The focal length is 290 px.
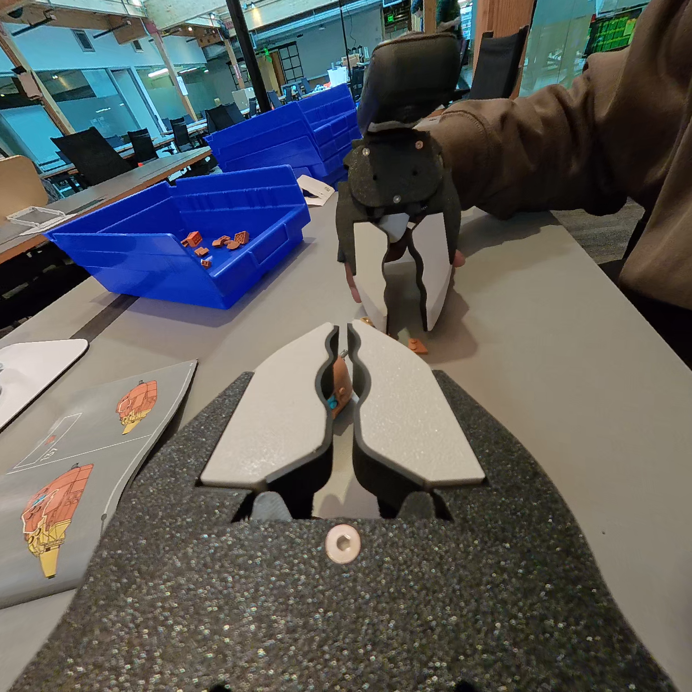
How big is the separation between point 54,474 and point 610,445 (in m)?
0.355

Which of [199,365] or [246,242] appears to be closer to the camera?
[199,365]

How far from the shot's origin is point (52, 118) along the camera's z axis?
4.666 m

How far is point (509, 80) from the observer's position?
695 mm

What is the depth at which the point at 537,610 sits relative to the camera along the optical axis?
0.139 feet

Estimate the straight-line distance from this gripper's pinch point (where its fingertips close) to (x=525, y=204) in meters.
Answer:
0.326

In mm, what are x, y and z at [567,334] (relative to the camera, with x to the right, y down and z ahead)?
(172, -9, 226)

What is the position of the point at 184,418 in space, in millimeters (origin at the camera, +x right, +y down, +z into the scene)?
(-135, 60, 243)

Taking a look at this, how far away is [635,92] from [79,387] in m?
0.586

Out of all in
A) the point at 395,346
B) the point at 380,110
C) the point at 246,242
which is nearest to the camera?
the point at 395,346

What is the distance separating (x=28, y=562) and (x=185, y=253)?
248 mm

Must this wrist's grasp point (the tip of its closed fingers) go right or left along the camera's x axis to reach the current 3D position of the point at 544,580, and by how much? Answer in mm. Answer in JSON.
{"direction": "right", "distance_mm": 32}

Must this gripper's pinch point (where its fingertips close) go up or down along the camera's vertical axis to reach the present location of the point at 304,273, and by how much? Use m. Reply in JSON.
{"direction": "up", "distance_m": 0.088}

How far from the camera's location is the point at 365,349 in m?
0.106

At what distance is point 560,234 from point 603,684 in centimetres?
39.7

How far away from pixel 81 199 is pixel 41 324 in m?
1.997

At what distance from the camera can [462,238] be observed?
1.194 feet

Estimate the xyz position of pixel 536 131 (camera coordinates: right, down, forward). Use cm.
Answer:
(18.3, -20.6, 28.0)

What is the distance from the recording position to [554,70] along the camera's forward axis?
371.5 cm

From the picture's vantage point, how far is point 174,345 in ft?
1.062

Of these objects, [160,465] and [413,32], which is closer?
[160,465]

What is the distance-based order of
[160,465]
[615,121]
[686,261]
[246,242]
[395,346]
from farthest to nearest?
[246,242] → [615,121] → [686,261] → [395,346] → [160,465]

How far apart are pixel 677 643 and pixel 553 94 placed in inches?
16.19

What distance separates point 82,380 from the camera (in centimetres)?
31.1

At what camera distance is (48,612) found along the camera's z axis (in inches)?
5.79

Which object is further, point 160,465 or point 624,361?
point 624,361

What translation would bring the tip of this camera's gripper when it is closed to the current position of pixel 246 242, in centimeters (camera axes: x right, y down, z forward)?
(-17.0, -16.9, 35.3)
